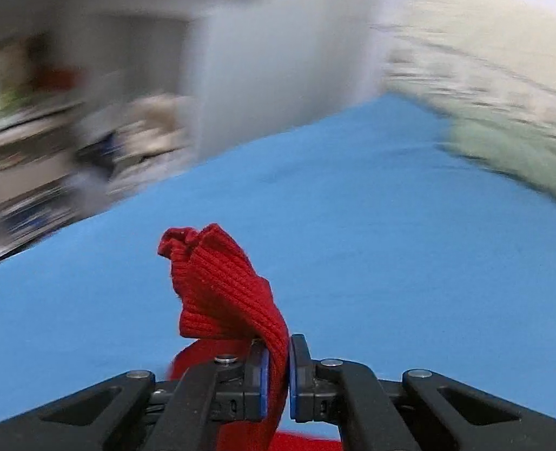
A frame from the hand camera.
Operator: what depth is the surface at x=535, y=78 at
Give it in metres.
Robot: 1.164m
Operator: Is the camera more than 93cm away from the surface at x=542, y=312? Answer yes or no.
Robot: no
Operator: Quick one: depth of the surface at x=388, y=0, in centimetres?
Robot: 142.4cm
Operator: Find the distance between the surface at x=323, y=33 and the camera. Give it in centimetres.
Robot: 120.1cm
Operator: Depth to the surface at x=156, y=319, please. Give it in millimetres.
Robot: 323mm
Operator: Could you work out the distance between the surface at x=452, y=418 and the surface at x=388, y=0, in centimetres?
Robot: 171.2cm
